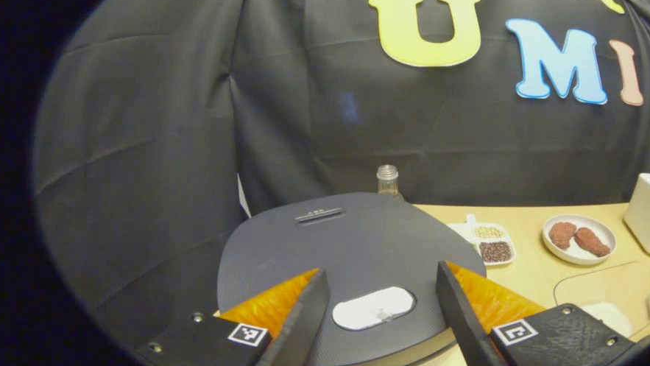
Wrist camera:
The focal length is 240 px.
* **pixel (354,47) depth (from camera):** 62cm
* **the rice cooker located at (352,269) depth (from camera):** 18cm
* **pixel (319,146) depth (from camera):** 77cm
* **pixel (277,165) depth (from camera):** 83cm
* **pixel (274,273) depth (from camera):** 19cm
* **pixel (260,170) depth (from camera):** 84cm
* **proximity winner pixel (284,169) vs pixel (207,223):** pixel (207,223)
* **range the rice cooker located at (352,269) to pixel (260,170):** 72cm
